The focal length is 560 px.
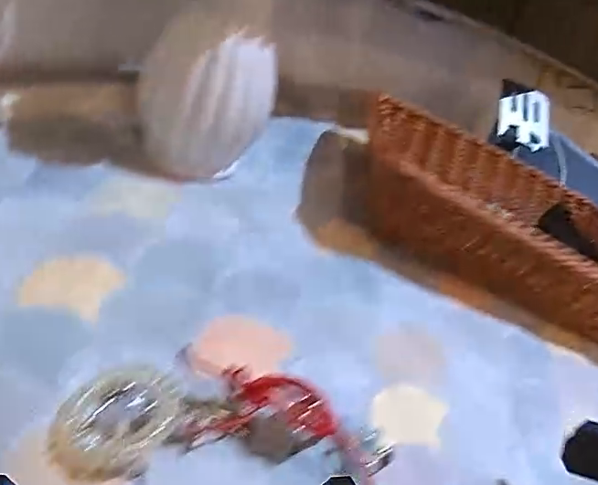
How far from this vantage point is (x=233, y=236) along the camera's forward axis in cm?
35.5

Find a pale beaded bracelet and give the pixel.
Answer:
(115, 421)

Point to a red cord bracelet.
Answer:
(275, 408)

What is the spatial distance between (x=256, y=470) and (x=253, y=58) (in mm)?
251

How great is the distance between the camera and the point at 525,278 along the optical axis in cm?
39.7

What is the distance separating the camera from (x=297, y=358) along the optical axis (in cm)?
28.7

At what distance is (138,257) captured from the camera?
307 millimetres

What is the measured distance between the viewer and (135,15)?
42.5 centimetres

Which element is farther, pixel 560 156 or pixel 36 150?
pixel 560 156

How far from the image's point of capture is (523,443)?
298mm

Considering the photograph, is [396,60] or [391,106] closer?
[391,106]

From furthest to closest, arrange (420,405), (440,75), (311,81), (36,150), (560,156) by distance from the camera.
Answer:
(440,75) → (560,156) → (311,81) → (36,150) → (420,405)

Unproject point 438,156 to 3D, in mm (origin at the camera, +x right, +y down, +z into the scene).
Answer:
(133, -83, 522)

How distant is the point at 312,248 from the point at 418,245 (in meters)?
0.083

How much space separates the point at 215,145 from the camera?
0.375 metres

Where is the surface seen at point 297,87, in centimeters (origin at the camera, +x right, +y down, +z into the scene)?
(0.3, -16.0, 57.0)

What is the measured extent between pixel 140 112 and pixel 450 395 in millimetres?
272

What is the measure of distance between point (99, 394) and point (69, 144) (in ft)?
0.722

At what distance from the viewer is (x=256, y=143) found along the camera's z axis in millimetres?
472
